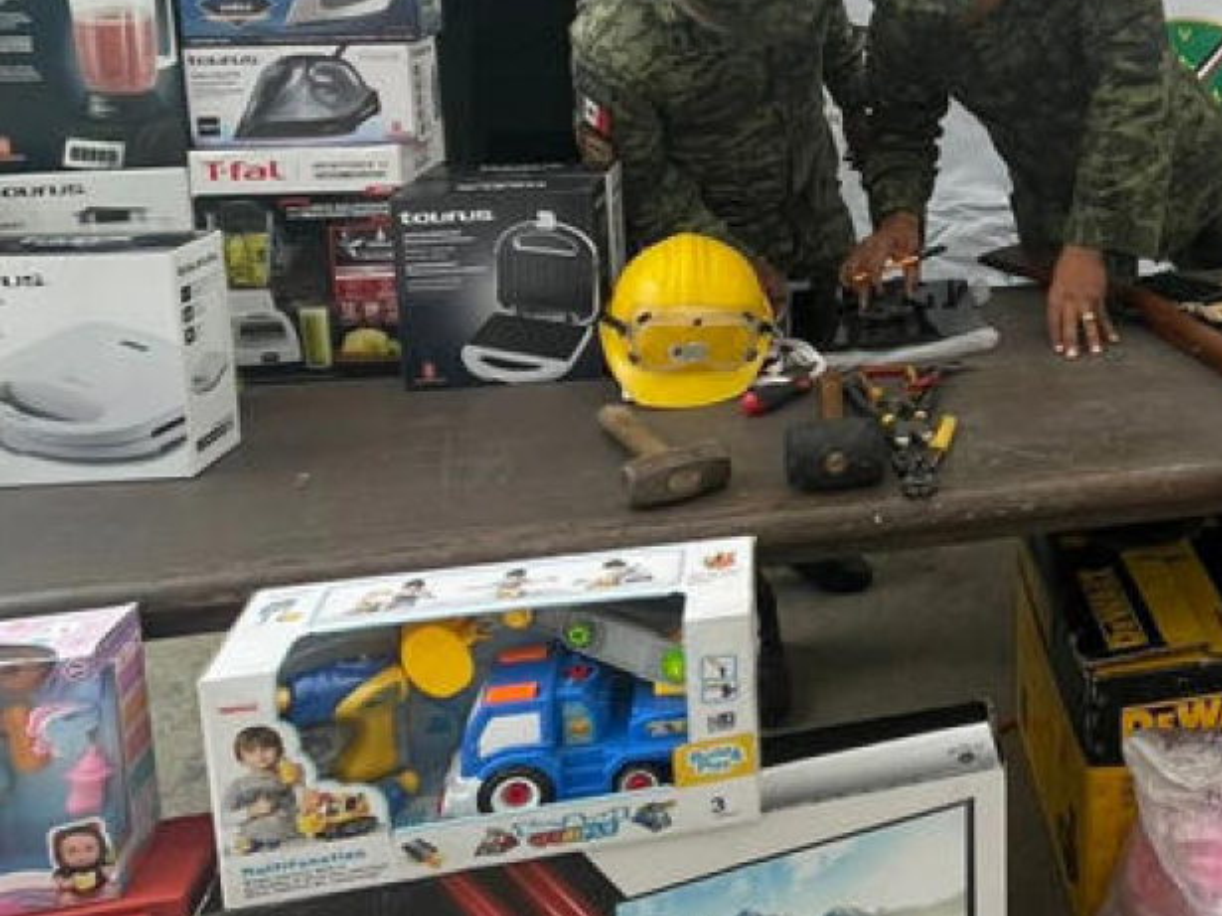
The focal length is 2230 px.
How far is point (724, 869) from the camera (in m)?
2.033
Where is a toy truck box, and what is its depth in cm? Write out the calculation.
Position in the image: (481, 718)
Opposite edges: (211, 769), (752, 662)
Span in the image = sqrt((752 - 211)**2 + (769 - 662)**2) = 551 px
Actual span ~ 47.8 cm
Depth = focal length * actual span / span in the image = 2230 * 47.8 / 551 = 193.5 cm
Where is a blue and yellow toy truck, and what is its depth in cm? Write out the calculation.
Position in the image: (561, 732)
Opposite edges: (454, 758), (684, 708)
Span in the image = sqrt((684 - 454)**2 + (758 - 708)**2) = 235 px
Actual span ~ 20.5 cm
Depth = focal length * actual span / span in the image = 2230 * 20.5 / 235 = 194.5 cm
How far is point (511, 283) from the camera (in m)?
2.479
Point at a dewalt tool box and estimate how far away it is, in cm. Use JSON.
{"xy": [1151, 664], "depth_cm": 241.2}
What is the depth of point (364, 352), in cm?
261.1
